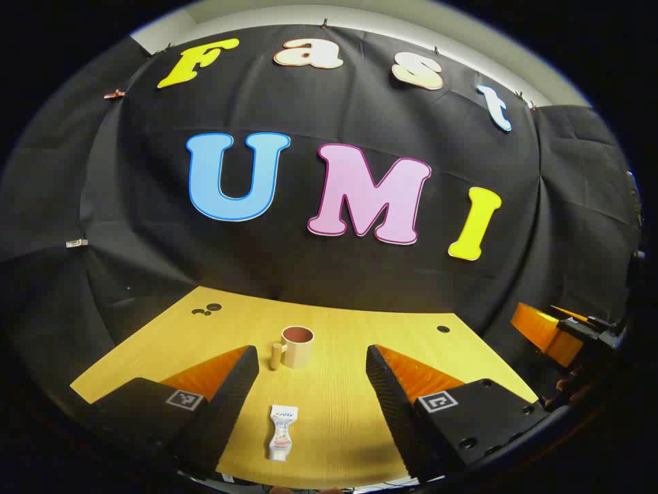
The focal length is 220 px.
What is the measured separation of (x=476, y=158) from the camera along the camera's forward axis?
54.3 cm

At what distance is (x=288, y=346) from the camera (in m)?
0.413

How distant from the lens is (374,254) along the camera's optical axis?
0.669m

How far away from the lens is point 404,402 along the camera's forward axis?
7.2cm

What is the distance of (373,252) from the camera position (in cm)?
66.5

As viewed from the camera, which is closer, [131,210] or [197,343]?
[197,343]

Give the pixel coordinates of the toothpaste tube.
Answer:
[281,432]

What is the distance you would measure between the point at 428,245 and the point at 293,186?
1.519 feet

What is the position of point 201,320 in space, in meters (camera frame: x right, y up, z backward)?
(-0.359, -0.237, -0.515)

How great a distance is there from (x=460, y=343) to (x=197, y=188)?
1.010m

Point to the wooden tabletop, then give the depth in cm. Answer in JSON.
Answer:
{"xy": [350, 412], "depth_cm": 31.0}

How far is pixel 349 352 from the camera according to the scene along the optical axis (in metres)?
0.512

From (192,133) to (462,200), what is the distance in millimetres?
890

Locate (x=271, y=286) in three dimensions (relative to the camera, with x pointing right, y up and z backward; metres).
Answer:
(-0.192, -0.150, -0.708)

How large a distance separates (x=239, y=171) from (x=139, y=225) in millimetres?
455

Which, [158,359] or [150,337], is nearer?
[158,359]

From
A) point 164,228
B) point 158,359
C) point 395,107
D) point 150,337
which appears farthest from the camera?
point 164,228

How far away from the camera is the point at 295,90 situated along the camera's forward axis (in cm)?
49.2

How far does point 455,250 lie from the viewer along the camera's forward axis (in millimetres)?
651

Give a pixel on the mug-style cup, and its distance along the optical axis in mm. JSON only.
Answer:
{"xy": [298, 347], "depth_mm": 413}
